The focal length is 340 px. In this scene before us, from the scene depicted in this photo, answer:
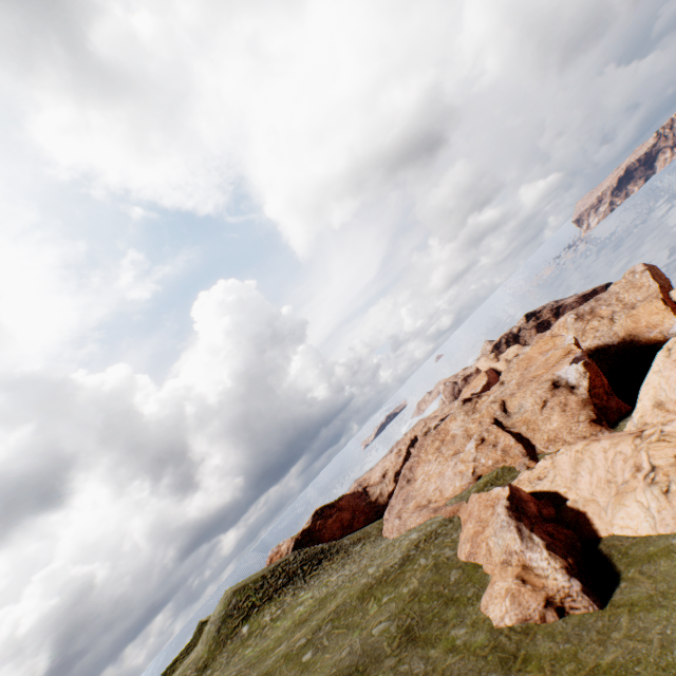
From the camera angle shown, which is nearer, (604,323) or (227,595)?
(227,595)

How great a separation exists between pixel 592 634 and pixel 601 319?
62.5 m

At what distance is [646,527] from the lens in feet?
51.8

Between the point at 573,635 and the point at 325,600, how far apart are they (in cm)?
2405

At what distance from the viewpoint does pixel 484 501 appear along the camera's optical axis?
26.6m

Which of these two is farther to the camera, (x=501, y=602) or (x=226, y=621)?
(x=226, y=621)

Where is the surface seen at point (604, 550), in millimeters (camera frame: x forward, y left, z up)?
(16422, -12958, -10341)

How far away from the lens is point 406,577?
1002 inches

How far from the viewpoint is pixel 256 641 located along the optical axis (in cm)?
3341

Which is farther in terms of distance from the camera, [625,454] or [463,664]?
[625,454]

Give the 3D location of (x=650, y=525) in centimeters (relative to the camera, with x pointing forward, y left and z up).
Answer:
(1566, -1446, -869)

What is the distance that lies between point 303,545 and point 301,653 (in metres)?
35.9

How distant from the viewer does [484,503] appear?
86.4 ft

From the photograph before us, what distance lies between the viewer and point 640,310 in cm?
5119

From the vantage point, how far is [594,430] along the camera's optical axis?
102ft

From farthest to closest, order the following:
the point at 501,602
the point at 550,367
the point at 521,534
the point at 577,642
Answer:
the point at 550,367 > the point at 521,534 > the point at 501,602 > the point at 577,642

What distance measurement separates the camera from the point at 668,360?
72.9 ft

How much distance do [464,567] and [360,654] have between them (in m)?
8.25

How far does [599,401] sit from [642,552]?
2264 centimetres

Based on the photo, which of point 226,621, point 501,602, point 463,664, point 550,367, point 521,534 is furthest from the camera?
point 550,367

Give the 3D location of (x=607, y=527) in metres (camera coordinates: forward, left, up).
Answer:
(17.75, -14.17, -9.96)

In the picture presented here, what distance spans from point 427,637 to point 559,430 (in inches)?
998

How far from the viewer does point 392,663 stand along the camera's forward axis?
1605cm
